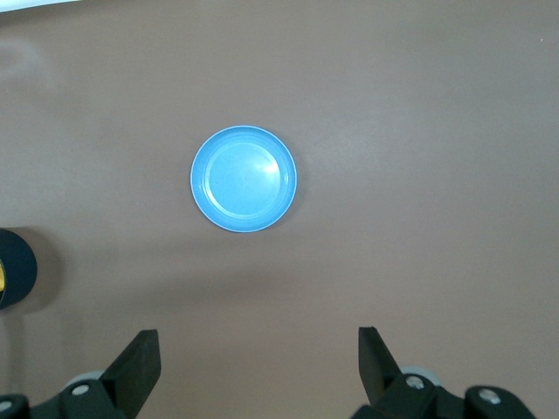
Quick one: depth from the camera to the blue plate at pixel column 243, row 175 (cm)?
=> 64.0 centimeters
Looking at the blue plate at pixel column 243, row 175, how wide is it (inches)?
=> 7.8 inches
